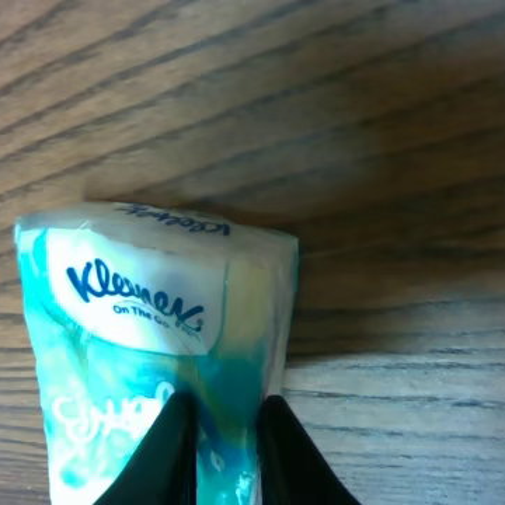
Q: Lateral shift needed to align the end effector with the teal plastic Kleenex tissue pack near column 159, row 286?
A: Left: 1.4cm.
